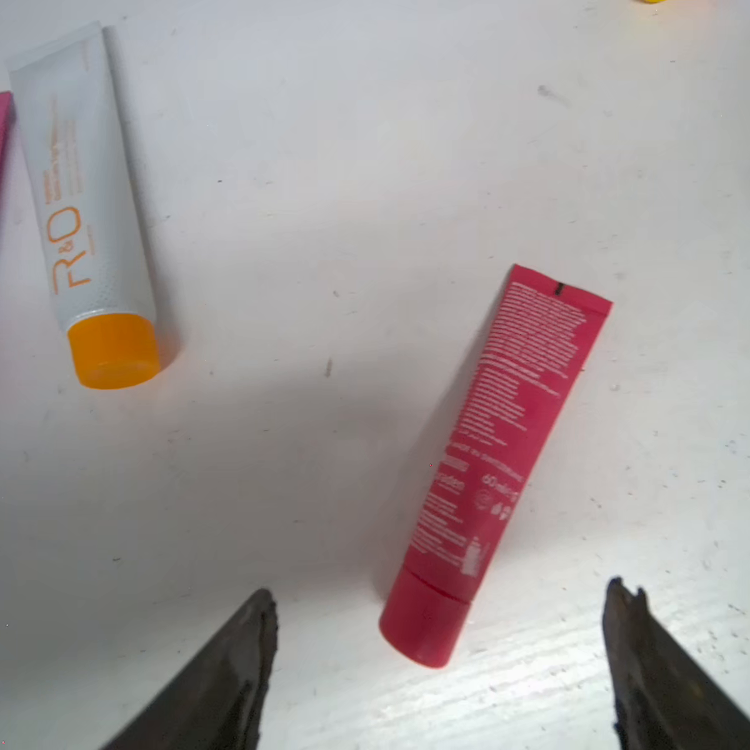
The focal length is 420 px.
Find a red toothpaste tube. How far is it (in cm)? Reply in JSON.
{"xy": [547, 321], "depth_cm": 17.7}
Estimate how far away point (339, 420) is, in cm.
17.9
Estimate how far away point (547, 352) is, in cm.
17.3
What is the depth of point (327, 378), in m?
0.18
